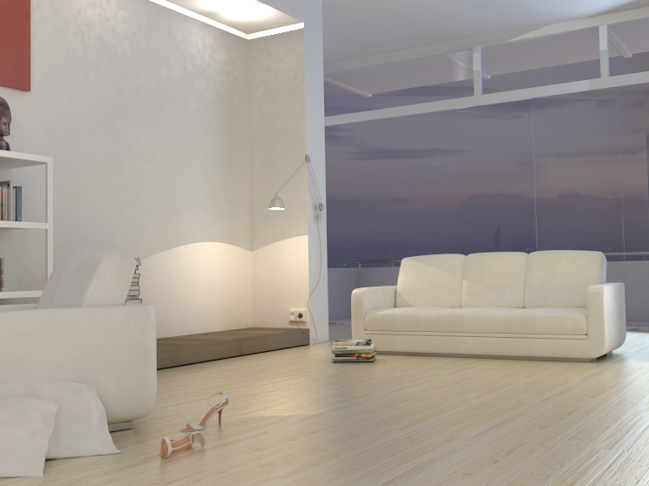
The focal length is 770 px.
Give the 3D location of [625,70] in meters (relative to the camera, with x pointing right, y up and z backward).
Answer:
(6.15, 3.52, -15.52)

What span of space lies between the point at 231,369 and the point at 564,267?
285cm

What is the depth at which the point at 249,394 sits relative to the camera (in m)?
4.58

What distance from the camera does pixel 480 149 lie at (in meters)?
14.6

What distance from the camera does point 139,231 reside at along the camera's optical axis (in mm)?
6766

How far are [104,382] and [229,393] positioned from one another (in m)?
1.31

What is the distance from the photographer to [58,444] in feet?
10.2

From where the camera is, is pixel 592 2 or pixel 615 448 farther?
pixel 592 2

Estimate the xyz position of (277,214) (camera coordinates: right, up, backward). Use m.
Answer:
(-0.48, 0.29, -7.90)

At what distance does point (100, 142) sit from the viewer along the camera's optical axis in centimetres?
644

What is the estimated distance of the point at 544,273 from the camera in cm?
644

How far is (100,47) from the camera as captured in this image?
6469 mm

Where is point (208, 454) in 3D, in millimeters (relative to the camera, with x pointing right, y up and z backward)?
(-458, -837, -3094)

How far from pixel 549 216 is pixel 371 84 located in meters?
3.73

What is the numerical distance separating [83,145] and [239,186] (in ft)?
6.54

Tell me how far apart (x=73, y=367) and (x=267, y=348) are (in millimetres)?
3749

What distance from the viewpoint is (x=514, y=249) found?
14.6 metres

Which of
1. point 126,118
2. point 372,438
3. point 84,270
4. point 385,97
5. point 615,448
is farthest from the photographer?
point 385,97

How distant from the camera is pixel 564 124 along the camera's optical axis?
8.92m

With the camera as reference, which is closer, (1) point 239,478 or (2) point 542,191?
(1) point 239,478

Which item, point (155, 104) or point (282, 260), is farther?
point (282, 260)

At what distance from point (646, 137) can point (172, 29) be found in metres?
5.20

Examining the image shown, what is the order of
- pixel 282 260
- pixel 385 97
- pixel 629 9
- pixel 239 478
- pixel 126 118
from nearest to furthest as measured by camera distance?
pixel 239 478 → pixel 126 118 → pixel 282 260 → pixel 629 9 → pixel 385 97
